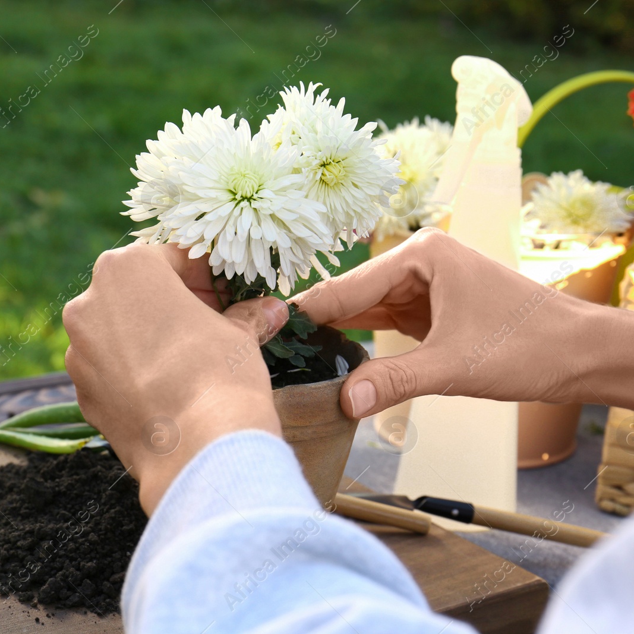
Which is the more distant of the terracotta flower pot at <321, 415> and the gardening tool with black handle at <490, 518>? gardening tool with black handle
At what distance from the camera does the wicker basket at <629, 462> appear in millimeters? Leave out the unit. 900
